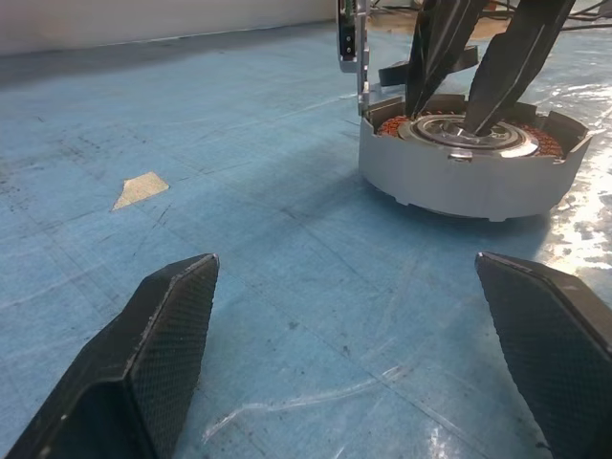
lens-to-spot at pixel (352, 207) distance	18cm
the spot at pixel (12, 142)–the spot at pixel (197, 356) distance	24cm
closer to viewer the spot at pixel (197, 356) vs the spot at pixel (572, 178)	The spot at pixel (197, 356)
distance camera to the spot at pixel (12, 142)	25cm
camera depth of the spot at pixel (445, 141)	15cm
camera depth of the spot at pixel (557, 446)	7cm
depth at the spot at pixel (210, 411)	10cm
